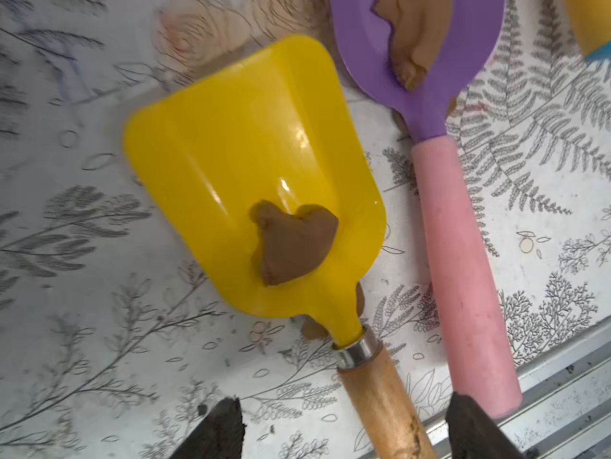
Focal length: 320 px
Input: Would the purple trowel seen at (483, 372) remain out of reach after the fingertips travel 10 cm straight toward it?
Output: nope
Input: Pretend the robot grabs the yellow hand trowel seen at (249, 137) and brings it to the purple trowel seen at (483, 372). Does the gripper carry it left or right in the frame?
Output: right
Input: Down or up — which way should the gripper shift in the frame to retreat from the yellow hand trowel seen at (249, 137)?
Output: down
